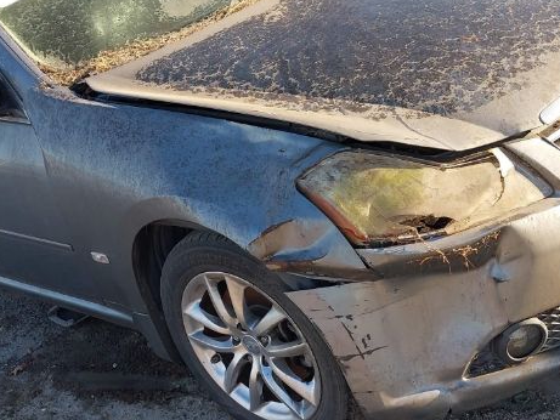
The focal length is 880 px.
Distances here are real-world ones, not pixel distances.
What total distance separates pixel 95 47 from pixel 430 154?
1.52 meters

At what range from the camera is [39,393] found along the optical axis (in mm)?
3663

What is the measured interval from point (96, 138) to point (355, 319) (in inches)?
42.8

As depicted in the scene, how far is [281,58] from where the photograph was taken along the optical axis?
2904mm

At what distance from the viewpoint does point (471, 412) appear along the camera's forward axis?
2945 millimetres

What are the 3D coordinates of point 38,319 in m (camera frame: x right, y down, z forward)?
(-1.18, 0.54, 4.28)

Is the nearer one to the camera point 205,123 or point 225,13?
point 205,123

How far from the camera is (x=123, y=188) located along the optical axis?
282cm

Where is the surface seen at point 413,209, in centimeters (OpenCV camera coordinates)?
(34, 0, 230)

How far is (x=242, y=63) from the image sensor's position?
293 cm

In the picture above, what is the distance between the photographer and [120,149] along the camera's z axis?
2810 mm

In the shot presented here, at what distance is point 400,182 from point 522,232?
33cm

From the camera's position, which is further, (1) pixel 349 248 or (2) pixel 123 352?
(2) pixel 123 352

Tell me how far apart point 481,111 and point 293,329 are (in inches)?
33.5

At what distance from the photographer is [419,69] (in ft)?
8.69

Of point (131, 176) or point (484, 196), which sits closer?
point (484, 196)

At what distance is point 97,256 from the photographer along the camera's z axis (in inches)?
123

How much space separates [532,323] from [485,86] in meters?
0.67

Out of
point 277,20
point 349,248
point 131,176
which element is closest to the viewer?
point 349,248

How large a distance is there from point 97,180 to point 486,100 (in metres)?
1.27

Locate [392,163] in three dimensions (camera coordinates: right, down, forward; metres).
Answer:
(0.30, -0.12, 2.35)

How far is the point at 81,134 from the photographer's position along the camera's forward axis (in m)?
2.93

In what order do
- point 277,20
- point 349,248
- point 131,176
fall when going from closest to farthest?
1. point 349,248
2. point 131,176
3. point 277,20
